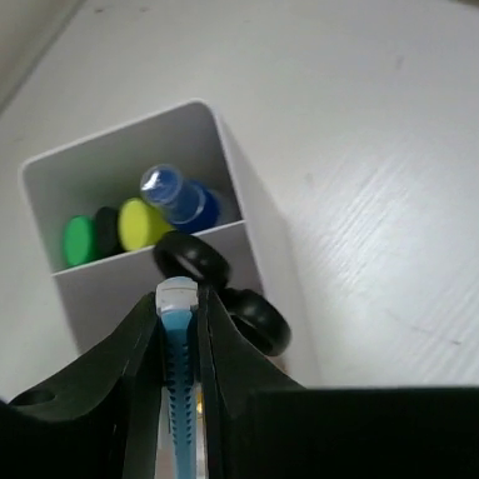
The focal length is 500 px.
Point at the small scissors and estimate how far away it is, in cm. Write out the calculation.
Pixel: (195, 262)
Edge pixels: (160, 239), (289, 340)
Span in pixels = sqrt((289 - 160)**2 + (340 - 239)**2) = 164 px
Actual span ~ 5.9 cm
Depth = focal length * actual span / span in pixels = 500 * 5.9 / 164 = 18.0 cm
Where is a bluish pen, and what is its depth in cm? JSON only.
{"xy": [178, 399], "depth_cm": 13.6}
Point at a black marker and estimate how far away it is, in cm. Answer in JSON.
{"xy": [106, 230], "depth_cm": 22.8}
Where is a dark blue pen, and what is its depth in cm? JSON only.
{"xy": [176, 193], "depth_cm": 19.4}
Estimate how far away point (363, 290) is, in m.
0.284
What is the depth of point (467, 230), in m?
0.272
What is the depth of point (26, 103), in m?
0.429
